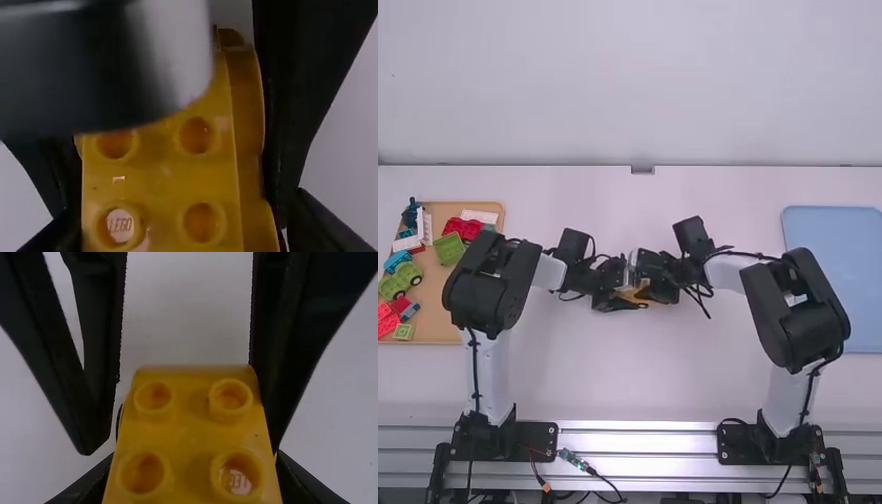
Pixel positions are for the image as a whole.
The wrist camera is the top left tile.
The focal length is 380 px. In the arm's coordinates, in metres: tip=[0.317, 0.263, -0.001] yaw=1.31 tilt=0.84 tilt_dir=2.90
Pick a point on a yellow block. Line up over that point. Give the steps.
Yellow block: pixel (159, 174)
Where the gripper would land: (197, 211)
Error right in the picture ≈ -0.008 m
Error up in the picture ≈ 0.007 m
Picture right, in the arm's axes = (cos(yaw), sin(yaw)) = (cos(1.31), sin(1.31)) = (0.258, 0.966)
Picture up, in the arm's axes = (-sin(yaw), cos(yaw)) = (-0.966, 0.258)
Move = error right * picture right + error up * picture up = -0.008 * (0.258, 0.966) + 0.007 * (-0.966, 0.258) = (-0.009, -0.006) m
Goal = tip + move = (0.317, 0.263) + (-0.009, -0.006) = (0.308, 0.257) m
Length of the move = sqrt((-0.009)^2 + (-0.006)^2) = 0.011 m
Lined up to begin with (within 0.02 m)? 0.011 < 0.02, so yes
